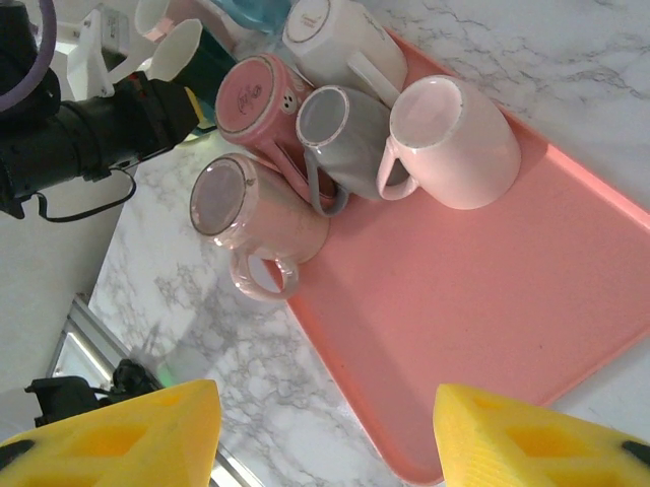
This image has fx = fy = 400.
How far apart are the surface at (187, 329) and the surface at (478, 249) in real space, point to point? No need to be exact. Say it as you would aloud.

three hundred seventy-nine millimetres

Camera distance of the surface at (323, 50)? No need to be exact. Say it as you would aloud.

three hundred twenty-eight millimetres

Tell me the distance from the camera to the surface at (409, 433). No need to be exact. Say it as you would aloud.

three hundred thirty-two millimetres

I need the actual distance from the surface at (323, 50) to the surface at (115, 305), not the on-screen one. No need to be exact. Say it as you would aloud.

five hundred twenty-one millimetres

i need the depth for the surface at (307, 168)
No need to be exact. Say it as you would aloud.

three hundred forty-four millimetres

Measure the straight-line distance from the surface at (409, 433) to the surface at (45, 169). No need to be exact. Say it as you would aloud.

three hundred fifty-one millimetres

